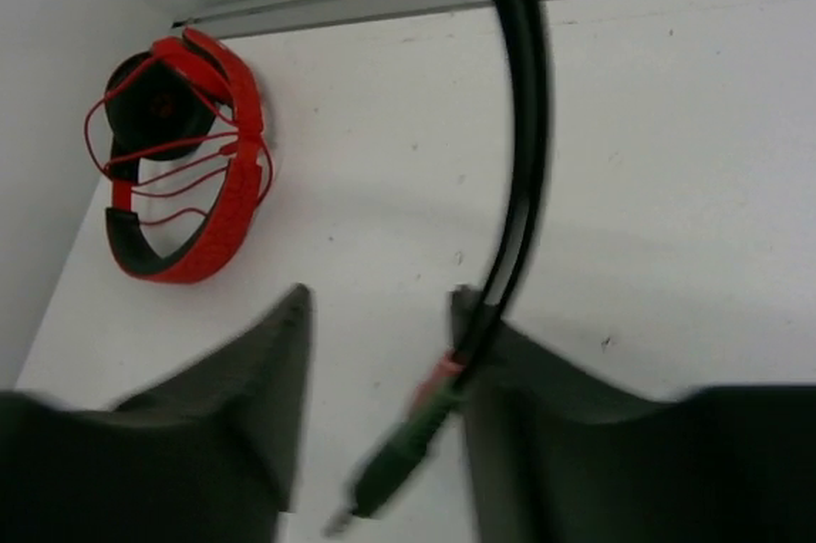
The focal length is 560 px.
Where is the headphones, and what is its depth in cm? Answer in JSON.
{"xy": [164, 98], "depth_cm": 47.6}
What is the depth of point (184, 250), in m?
0.397
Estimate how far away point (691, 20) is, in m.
0.270
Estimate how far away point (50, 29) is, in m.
0.639
